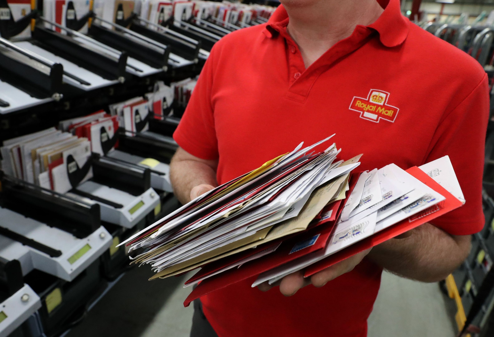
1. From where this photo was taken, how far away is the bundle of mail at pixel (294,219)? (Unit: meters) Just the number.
0.531
